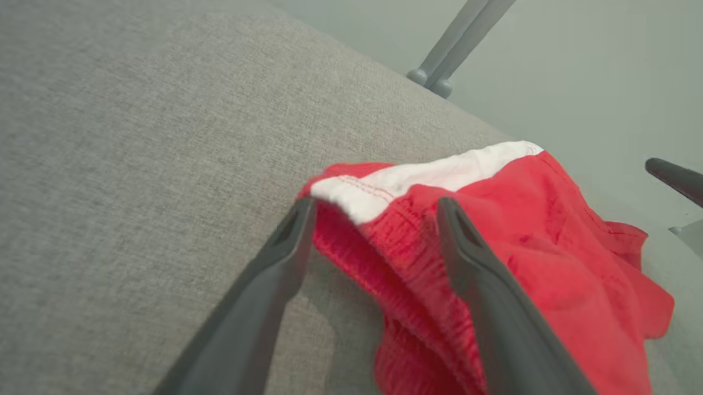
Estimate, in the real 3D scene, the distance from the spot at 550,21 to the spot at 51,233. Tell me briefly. Measured point to point, the spot at 550,21 and the spot at 51,233 are 68.4 cm apart.
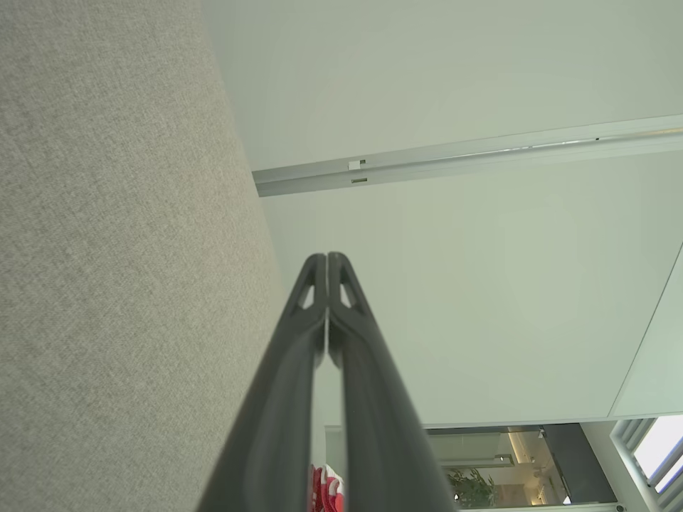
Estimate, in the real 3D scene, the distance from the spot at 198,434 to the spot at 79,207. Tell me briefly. Measured point to point, the spot at 198,434 and the spot at 79,207 are 18.1 cm apart.
